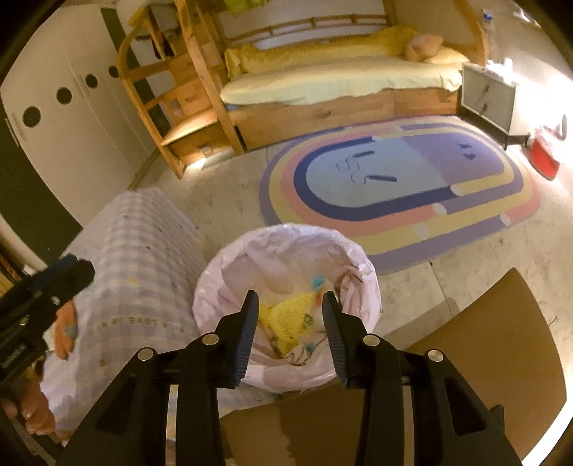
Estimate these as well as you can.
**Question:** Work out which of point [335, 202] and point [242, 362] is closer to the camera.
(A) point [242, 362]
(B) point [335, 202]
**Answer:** (A)

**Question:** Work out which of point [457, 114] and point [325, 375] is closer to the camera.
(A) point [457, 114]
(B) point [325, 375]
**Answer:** (B)

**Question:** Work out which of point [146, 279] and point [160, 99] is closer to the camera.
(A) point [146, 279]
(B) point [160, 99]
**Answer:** (A)

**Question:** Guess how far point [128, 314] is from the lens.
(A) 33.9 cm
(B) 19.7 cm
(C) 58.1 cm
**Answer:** (B)

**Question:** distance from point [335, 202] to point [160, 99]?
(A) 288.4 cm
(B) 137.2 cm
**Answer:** (B)

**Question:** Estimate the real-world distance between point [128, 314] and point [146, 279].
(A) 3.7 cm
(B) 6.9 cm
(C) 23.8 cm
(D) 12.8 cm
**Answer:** (B)

